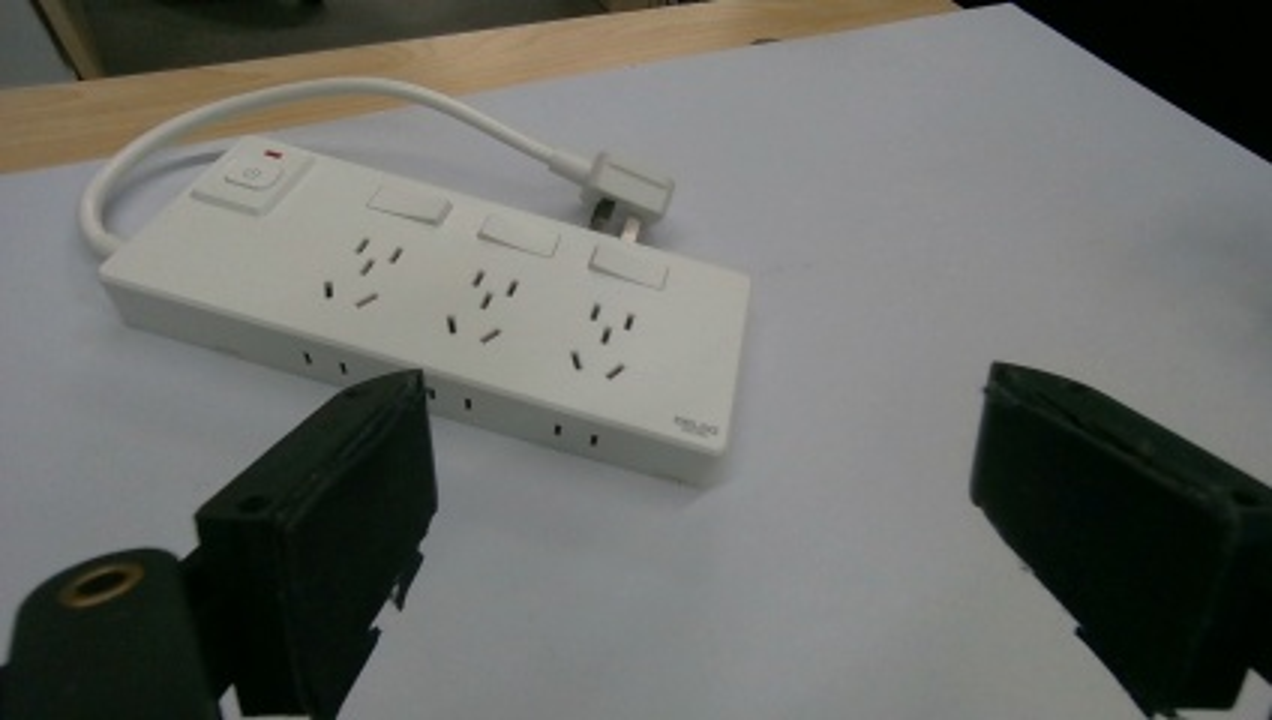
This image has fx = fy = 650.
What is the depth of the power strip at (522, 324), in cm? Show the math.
True span ≈ 21.3 cm
Opposite edges: (154, 218), (736, 386)
Apparent span = √((736 - 154)² + (386 - 218)²) = 606 px
Depth = focal length · true span / apparent span = 650 · 21.3 / 606 = 22.8 cm
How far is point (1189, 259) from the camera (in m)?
0.37
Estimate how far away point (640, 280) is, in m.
0.25
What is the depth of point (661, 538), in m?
0.21
